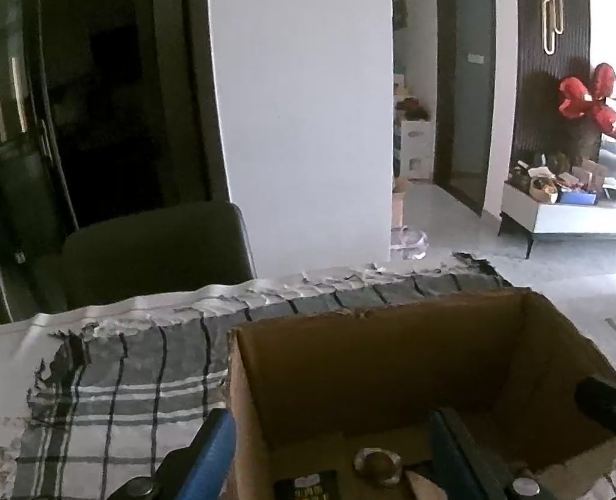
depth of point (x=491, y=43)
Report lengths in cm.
About 210.6 centimetres
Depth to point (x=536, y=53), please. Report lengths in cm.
About 180.9 centimetres
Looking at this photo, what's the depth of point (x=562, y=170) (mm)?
About 2046 millimetres
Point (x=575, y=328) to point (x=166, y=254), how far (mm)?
About 595 millimetres
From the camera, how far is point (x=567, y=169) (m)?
About 2.052 metres
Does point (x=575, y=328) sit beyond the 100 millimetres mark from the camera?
Yes
